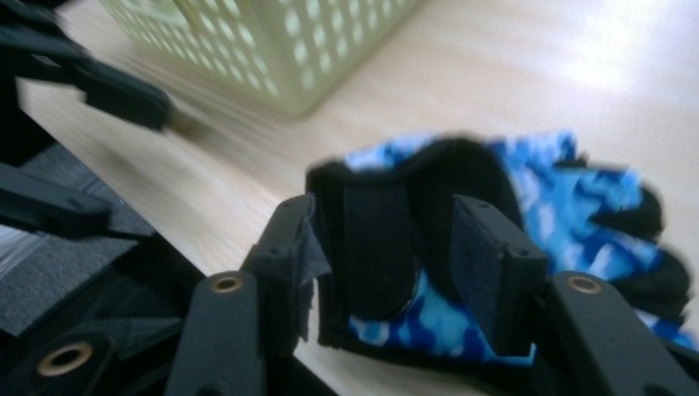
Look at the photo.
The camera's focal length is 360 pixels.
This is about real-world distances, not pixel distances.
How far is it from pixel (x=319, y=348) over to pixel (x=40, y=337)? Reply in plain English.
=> My estimate is 345 mm.
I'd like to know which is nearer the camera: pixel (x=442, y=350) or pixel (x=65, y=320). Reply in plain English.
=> Closer: pixel (x=442, y=350)
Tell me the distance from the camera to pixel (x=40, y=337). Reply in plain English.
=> I'd estimate 330 mm.
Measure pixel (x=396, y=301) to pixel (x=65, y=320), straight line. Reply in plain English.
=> Close to 372 mm.
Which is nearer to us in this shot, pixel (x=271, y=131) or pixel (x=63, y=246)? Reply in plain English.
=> Should be pixel (x=271, y=131).
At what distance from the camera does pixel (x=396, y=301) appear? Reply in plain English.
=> Close to 108 mm.
